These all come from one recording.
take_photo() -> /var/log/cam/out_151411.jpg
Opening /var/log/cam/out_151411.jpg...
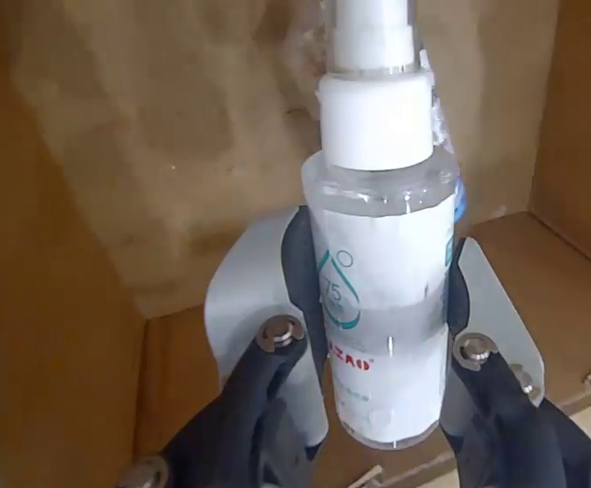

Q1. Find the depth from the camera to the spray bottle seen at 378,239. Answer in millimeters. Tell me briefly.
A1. Maybe 97 mm.

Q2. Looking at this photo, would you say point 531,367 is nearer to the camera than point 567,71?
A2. Yes.

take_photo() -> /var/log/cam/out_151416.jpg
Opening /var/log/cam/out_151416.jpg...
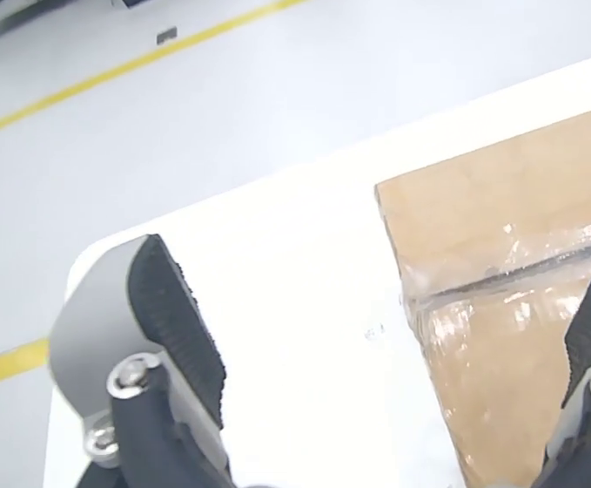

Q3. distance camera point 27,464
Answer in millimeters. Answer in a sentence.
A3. That's 1291 mm.

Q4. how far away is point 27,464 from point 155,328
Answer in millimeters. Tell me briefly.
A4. Approximately 1520 mm.

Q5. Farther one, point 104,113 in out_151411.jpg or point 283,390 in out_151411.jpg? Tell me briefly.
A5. point 104,113 in out_151411.jpg

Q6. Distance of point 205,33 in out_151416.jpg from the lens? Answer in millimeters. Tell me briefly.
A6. About 2184 mm from the camera.

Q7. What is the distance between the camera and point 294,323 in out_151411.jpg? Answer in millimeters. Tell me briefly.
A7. 94 mm, roughly.

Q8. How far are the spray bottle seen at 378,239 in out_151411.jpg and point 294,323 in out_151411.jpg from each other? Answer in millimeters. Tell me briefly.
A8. About 27 mm, straight-line.

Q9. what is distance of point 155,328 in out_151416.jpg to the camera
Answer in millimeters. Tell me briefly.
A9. 102 mm, roughly.

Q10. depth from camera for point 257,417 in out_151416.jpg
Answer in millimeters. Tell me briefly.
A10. Estimated at 450 mm.

